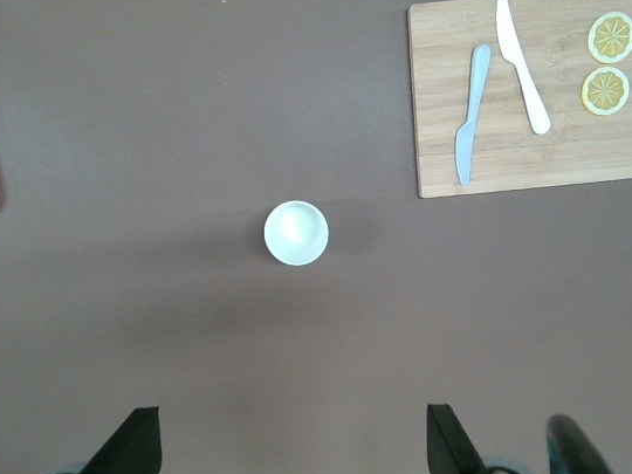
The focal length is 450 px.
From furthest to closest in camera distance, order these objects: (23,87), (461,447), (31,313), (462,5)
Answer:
(31,313) > (23,87) > (462,5) > (461,447)

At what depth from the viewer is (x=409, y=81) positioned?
58.0 centimetres

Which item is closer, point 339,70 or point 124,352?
point 339,70

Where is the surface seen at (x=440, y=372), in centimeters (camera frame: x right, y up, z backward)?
(17.9, -19.5, -64.2)

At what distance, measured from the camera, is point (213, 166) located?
0.60 metres

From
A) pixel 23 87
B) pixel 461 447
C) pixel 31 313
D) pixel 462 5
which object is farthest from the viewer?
pixel 31 313

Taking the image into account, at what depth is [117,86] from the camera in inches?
23.23

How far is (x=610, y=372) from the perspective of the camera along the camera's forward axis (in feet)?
2.09

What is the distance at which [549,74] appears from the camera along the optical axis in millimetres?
564

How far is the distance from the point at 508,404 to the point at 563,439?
605 mm

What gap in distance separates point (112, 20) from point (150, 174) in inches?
7.73

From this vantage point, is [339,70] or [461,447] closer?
[461,447]

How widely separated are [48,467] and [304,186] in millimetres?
578

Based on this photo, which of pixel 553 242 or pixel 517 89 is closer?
pixel 517 89

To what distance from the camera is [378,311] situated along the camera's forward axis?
0.63 m

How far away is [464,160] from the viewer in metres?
0.58

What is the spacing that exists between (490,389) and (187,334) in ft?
1.45

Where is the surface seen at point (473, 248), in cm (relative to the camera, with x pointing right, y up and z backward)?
(21.4, -1.6, -61.2)

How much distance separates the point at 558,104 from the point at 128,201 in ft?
1.89

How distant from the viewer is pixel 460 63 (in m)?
0.56

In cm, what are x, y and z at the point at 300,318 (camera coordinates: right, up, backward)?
(-2.2, -11.5, -63.5)

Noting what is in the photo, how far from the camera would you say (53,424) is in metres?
0.67

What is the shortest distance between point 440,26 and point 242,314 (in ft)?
1.49
